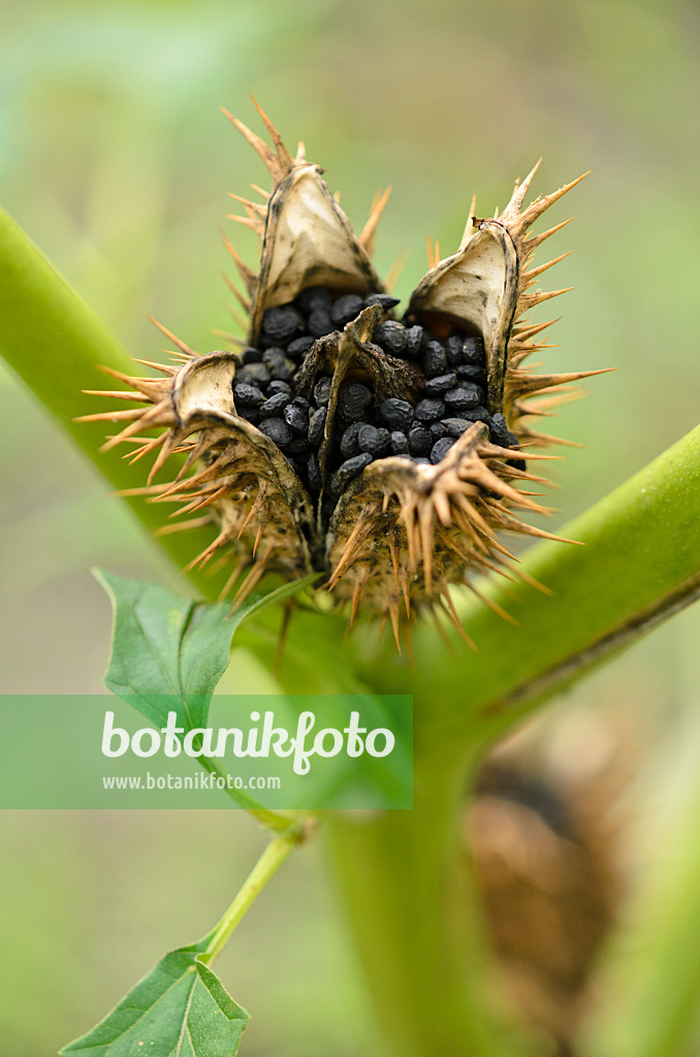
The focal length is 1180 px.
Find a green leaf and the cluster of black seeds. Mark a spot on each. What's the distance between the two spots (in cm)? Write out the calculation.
Green leaf: pixel (173, 647), depth ≈ 12.0 cm
Cluster of black seeds: pixel (356, 398), depth ≈ 11.1 cm
Difference across the image ≈ 3.0 cm
Depth difference = 12.0 − 11.1 = 0.9 cm
Distance = √(difference across the image² + depth difference²) = √(3.0² + 0.9²) = 3.1 cm
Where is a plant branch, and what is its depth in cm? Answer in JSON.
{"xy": [252, 889], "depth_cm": 11.7}
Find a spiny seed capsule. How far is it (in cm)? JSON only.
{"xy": [357, 404], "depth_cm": 11.1}
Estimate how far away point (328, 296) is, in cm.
12.3
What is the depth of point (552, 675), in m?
0.13
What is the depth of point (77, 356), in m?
0.12
